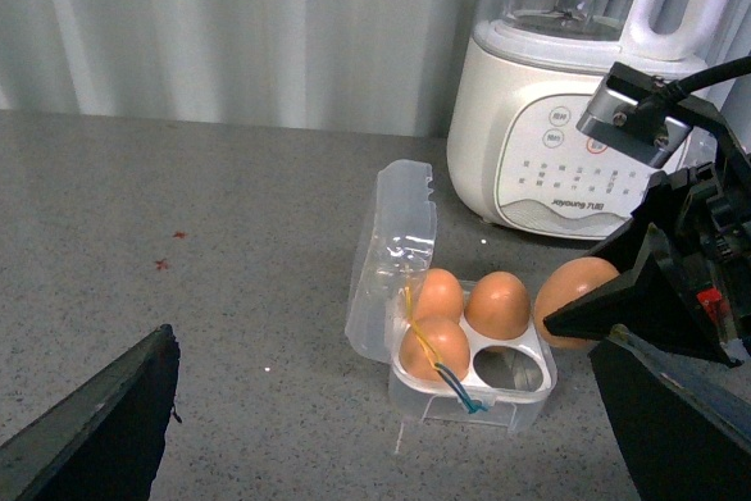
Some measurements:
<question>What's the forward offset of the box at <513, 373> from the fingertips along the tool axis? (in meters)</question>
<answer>roughly 0.153 meters</answer>
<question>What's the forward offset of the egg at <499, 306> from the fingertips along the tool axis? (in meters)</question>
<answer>roughly 0.179 meters</answer>
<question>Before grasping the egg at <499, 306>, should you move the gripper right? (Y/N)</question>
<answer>Y</answer>
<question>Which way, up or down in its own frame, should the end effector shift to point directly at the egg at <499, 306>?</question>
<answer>down</answer>
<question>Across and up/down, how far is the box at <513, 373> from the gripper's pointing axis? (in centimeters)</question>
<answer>right 9.8 centimeters, down 16.1 centimeters</answer>
